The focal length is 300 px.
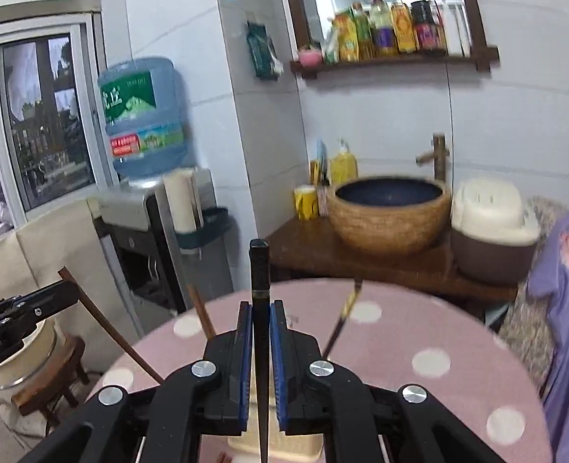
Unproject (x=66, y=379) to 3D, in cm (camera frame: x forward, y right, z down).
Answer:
(46.3, -45.9, 32.1)

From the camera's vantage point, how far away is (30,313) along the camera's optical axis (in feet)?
0.430

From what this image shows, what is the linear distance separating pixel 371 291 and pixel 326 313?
125 millimetres

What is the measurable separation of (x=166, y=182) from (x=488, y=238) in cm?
81.0

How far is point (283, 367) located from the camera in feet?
0.260

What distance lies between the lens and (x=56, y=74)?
2.546 feet

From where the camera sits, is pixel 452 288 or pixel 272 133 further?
pixel 272 133

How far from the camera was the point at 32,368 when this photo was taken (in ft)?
1.456

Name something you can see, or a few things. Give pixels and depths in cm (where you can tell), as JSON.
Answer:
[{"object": "black chopstick", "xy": [343, 317]}, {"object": "pink dotted table", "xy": [431, 388]}, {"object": "cream utensil basket", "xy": [294, 447], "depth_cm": 30.5}, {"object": "brown chopstick", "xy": [201, 310], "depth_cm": 33.0}]

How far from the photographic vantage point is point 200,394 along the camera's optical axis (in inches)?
2.69

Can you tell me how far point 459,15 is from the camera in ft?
2.149

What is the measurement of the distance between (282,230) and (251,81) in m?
0.517

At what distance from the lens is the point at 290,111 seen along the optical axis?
1.084m

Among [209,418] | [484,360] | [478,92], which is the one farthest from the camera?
[478,92]

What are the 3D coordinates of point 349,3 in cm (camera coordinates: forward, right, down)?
(86.1, 26.1, -83.5)

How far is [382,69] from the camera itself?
0.926m

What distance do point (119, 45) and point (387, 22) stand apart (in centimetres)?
100.6

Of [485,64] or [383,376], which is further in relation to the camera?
[485,64]
